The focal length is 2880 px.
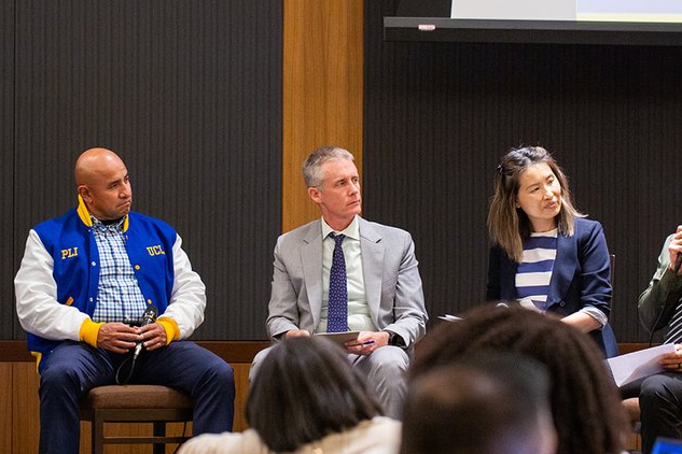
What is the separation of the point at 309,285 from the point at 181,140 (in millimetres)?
1412

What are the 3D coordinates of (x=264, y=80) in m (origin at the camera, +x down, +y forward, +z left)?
(-0.56, 10.92, 0.29)

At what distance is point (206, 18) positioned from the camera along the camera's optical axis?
35.8ft

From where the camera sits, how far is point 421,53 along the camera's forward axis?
1095 cm

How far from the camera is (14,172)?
10799 millimetres

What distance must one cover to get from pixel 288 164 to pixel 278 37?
0.48 m

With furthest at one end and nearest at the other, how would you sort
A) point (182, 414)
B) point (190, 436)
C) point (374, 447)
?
point (190, 436)
point (182, 414)
point (374, 447)

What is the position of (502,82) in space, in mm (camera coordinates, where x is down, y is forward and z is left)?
(-551, 10955, -615)

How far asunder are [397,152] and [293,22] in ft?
2.07

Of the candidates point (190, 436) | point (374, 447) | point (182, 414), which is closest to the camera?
point (374, 447)

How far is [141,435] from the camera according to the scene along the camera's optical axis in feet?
35.7

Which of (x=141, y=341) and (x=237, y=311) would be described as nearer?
(x=141, y=341)

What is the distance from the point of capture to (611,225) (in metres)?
11.0

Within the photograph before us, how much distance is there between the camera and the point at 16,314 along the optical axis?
35.4 ft

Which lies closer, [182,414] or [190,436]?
[182,414]

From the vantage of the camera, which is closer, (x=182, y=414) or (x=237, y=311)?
(x=182, y=414)

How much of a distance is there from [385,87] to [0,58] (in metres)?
1.46

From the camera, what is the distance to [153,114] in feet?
35.7

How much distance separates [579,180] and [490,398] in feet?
27.7

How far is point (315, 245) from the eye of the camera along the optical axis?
9757 mm

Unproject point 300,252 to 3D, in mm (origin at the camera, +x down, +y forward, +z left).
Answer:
(86, 9749, 138)

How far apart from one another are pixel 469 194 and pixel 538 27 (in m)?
0.96

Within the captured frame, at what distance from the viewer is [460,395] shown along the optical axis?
8.56 ft
